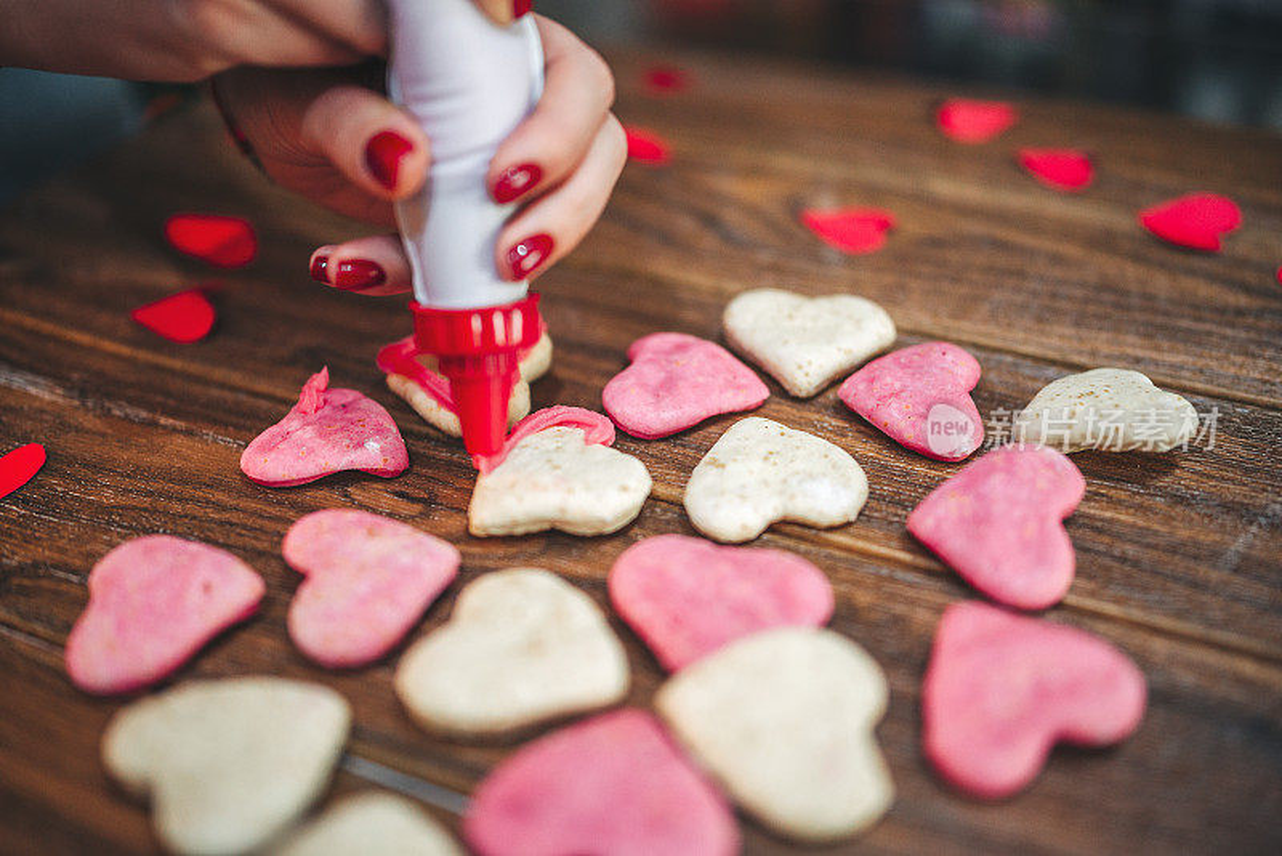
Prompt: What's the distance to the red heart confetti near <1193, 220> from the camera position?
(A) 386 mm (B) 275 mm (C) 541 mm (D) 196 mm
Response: A

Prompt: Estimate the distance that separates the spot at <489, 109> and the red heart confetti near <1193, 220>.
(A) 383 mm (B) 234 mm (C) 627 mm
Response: B

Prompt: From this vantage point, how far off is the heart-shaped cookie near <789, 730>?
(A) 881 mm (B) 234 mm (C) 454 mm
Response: B

